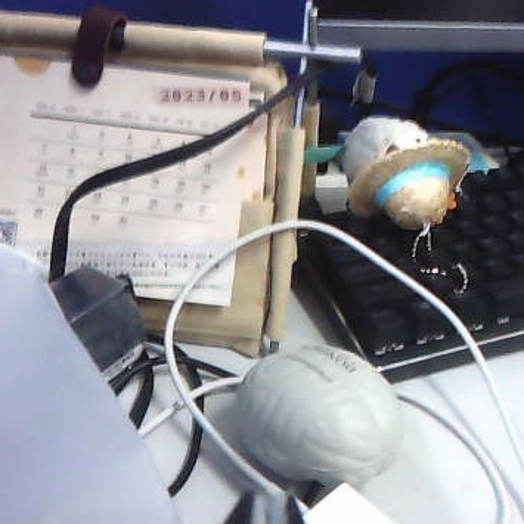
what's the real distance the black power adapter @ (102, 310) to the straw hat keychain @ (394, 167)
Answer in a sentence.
The distance is about 7 inches.
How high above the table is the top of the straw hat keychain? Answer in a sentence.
Its top is 4 inches up.
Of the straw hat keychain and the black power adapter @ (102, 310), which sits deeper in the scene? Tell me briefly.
The straw hat keychain, by depth.
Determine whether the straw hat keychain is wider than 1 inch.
yes
